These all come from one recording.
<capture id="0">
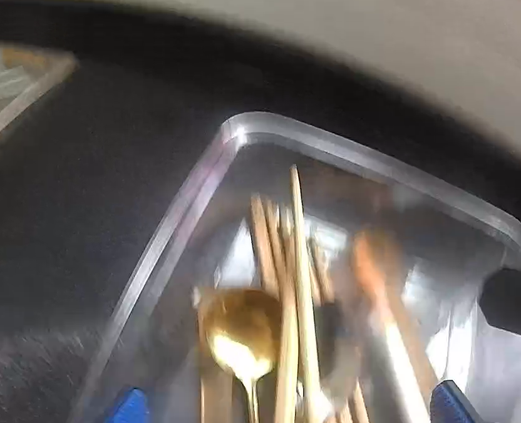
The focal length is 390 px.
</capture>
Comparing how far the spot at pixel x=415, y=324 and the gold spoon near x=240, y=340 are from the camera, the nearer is the gold spoon near x=240, y=340.
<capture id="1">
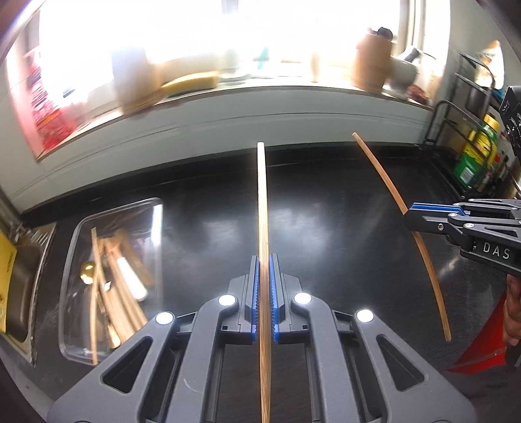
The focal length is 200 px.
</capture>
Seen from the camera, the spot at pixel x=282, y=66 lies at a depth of 13.7 inches.
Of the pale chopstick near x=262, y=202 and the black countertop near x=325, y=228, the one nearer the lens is the pale chopstick.
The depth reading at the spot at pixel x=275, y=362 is 7.4 inches.
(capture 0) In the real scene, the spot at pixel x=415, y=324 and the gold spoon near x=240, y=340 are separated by 4.3 inches, point to point.
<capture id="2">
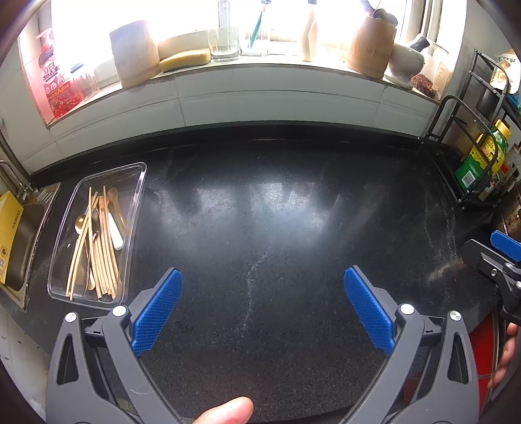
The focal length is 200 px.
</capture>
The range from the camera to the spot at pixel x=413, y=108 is 13.8 inches.
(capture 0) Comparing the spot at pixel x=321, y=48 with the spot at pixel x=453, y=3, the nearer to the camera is the spot at pixel x=453, y=3.
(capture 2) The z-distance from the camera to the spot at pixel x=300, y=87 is 13.4 inches.
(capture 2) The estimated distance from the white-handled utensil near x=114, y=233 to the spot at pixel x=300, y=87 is 17.6 inches.
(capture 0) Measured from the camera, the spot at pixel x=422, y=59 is 10.6 inches away.
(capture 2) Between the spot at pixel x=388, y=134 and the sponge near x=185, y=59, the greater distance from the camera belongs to the spot at pixel x=388, y=134.
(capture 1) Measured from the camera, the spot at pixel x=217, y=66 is 12.0 inches away.
